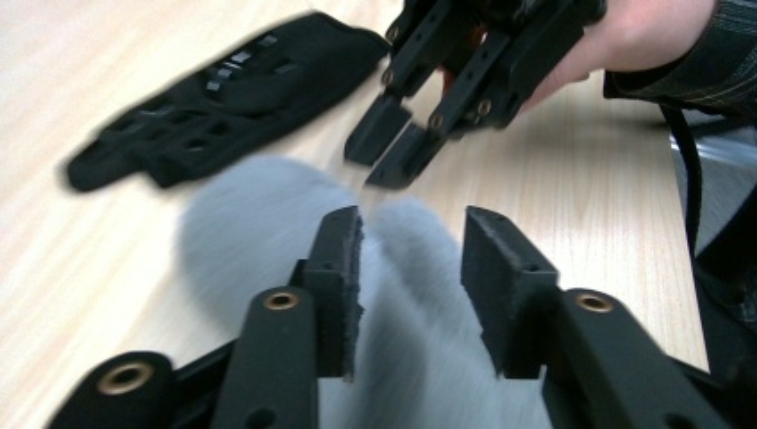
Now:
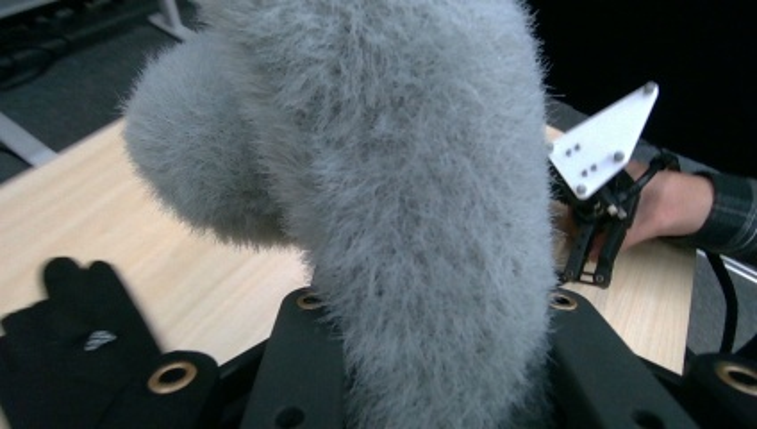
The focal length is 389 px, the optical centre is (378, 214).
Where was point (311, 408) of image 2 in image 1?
on the gripper
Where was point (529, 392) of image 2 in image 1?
moved
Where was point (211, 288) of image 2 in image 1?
out of view
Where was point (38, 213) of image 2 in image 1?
out of view
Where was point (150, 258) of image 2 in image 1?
out of view
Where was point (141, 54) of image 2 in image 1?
out of view
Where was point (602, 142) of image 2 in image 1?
out of view
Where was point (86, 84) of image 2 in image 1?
out of view
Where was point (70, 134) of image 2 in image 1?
out of view
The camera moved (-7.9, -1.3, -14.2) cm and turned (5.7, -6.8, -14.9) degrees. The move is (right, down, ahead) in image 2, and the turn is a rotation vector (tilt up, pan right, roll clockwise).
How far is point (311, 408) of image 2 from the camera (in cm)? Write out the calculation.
Same point in image 1: it moves with the camera, so can't triangulate
Depth by eye ≈ 5.2 cm
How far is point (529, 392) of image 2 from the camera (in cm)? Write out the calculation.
Same point in image 1: it moved, so can't triangulate
Depth by eye ≈ 6.5 cm
